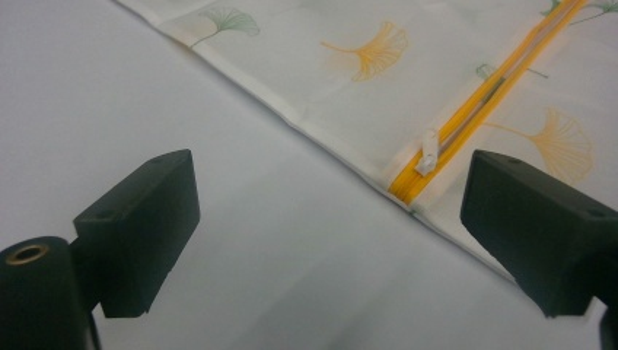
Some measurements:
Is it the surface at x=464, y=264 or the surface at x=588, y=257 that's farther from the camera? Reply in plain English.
As for the surface at x=464, y=264 and the surface at x=588, y=257, the farther away is the surface at x=464, y=264.
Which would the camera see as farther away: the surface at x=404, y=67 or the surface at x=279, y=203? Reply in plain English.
Of the surface at x=404, y=67 and the surface at x=279, y=203, the one with the larger depth is the surface at x=404, y=67.
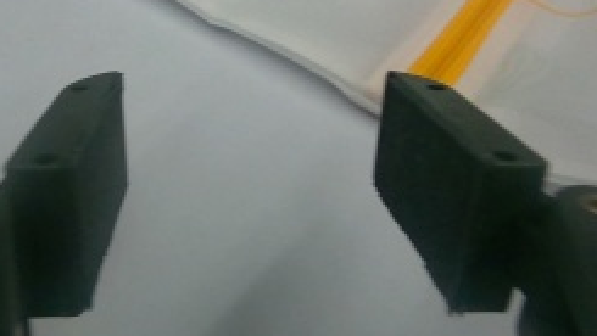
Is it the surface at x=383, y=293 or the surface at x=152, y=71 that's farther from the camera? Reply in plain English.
As for the surface at x=383, y=293 and the surface at x=152, y=71, the farther away is the surface at x=152, y=71.
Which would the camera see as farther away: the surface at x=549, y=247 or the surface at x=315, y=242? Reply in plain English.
Of the surface at x=549, y=247 and the surface at x=315, y=242, the one with the larger depth is the surface at x=315, y=242.
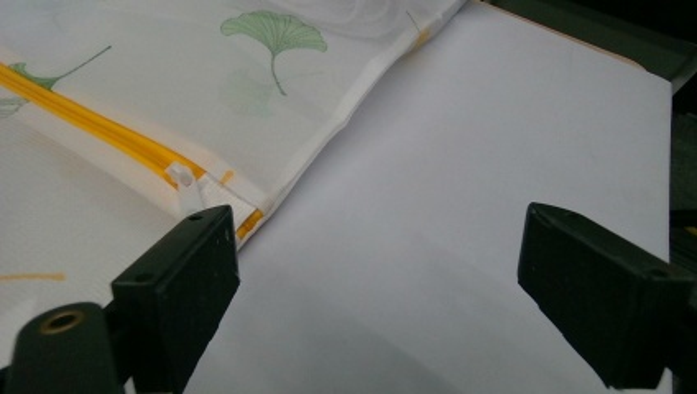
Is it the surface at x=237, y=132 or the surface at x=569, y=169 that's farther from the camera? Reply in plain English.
As for the surface at x=237, y=132 and the surface at x=569, y=169, the farther away is the surface at x=569, y=169.
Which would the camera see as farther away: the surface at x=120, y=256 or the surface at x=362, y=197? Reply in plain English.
Of the surface at x=120, y=256 and the surface at x=362, y=197, the one with the larger depth is the surface at x=362, y=197.
